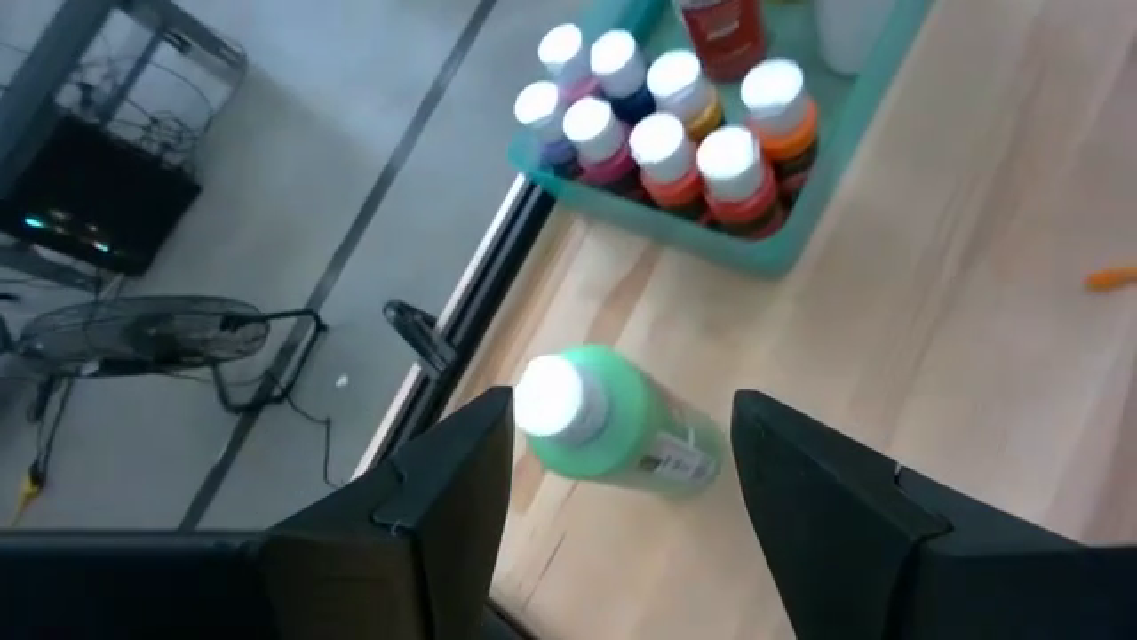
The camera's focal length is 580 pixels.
Left/right direction to push the green bottle to the translucent green tray at (842, 130): right.
In terms of distance from the viewer, the green bottle is, compared with the translucent green tray at (842, 130), closer.
The position of the translucent green tray at (842, 130), relative to the white cap at (775, 98) in the camera's left/right, up/down and forward/back directions, is 0.046m to the right, 0.002m down and 0.035m forward.
